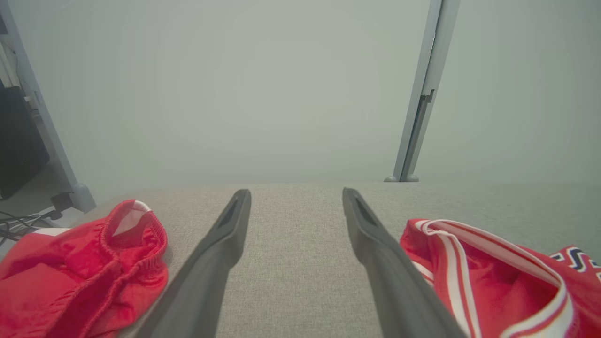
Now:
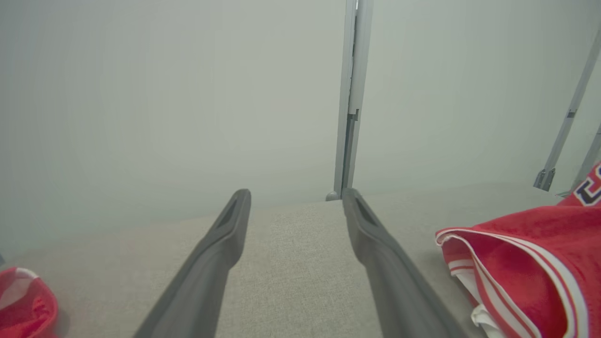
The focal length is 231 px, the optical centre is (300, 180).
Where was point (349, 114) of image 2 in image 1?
[422, 95]
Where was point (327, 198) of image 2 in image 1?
[385, 180]
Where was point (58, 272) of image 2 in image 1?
[156, 212]
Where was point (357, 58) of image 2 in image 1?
[440, 33]
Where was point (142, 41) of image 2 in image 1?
[227, 11]
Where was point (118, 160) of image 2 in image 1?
[196, 125]
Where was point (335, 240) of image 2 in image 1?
[411, 218]
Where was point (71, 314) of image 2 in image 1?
[173, 246]
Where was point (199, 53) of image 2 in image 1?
[279, 24]
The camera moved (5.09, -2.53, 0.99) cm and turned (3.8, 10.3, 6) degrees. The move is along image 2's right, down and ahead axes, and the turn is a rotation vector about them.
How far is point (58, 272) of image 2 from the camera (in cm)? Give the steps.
Same point in image 1: (156, 212)
Lens distortion: too large to triangulate
Depth by eye ≈ 27.8 cm
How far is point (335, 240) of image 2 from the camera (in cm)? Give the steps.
Same point in image 1: (411, 218)
Lens distortion: small
Without the rotation = (411, 218) rotated by (-3.8, -10.3, -6) degrees = (368, 222)
Parallax in x = 368 - 335 = 33 px
Pixels from centre = 368 - 300 = 68 px
Depth = (focal length × move right - pixels from centre × move ahead) / parallax = (231 × 5.09 - 68 × 0.99) / 33 = (1175.79 - 67.32) / 33 = 1108.47 / 33 = 33.6 cm
